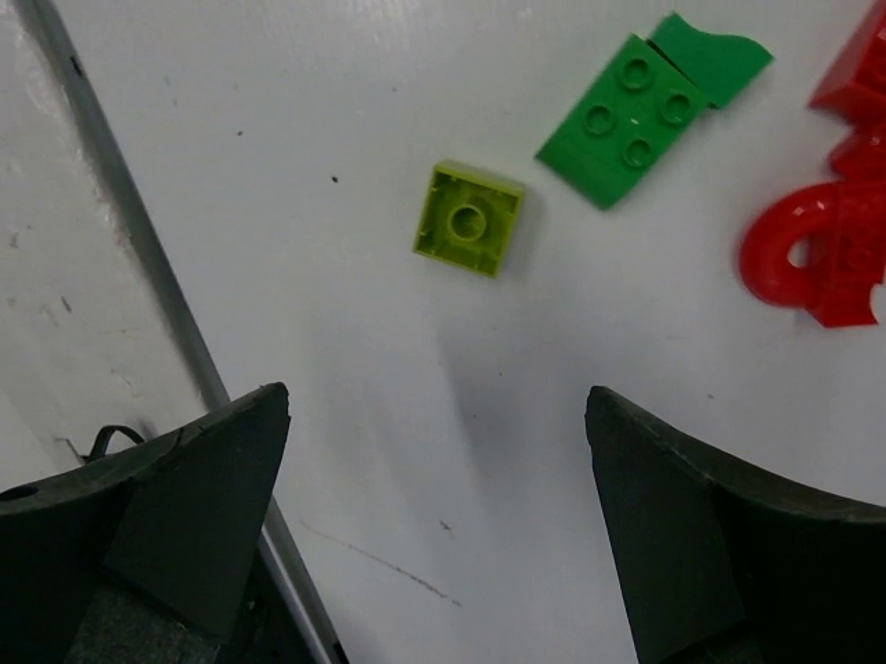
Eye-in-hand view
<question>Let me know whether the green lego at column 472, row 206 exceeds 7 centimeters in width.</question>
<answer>no</answer>
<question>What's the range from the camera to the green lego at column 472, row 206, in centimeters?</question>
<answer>18.4 centimeters</answer>
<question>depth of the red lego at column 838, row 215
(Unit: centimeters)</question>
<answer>16.9 centimeters</answer>
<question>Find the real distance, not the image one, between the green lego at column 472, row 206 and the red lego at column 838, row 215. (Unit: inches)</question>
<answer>4.5 inches</answer>
